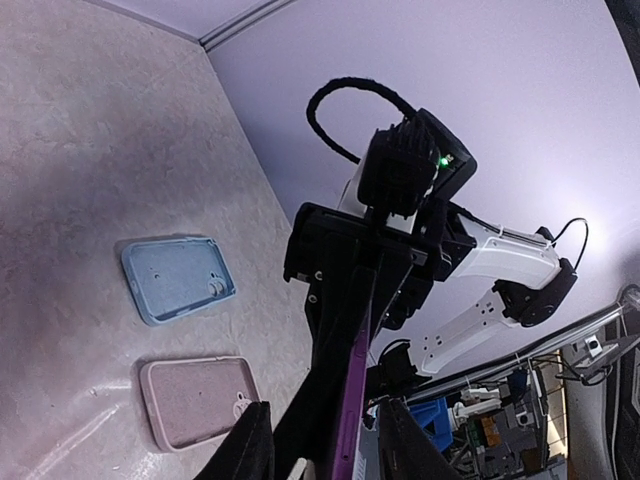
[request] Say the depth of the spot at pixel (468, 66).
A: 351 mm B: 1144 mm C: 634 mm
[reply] C: 634 mm
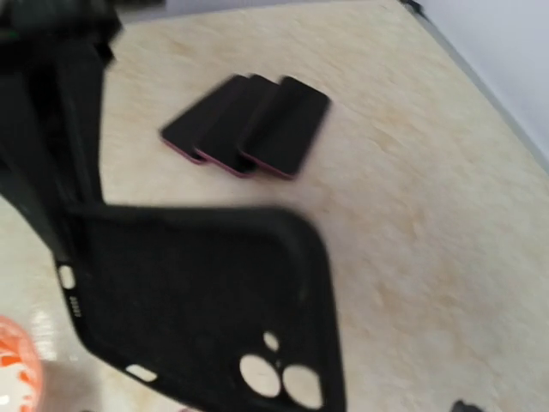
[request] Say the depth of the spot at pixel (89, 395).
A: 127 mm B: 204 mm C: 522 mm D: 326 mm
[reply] D: 326 mm
